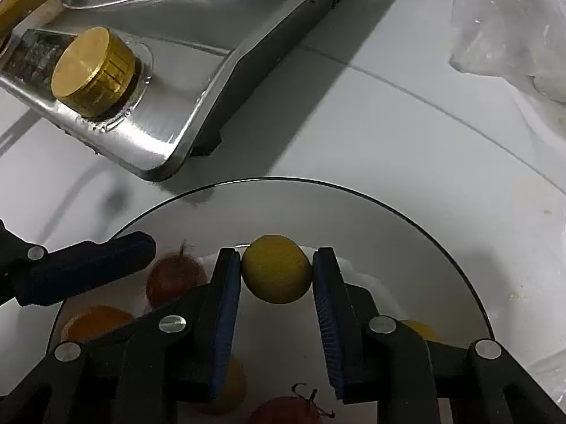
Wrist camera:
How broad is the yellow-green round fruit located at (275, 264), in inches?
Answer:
roughly 0.9 inches
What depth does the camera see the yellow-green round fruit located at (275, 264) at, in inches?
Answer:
roughly 4.6 inches
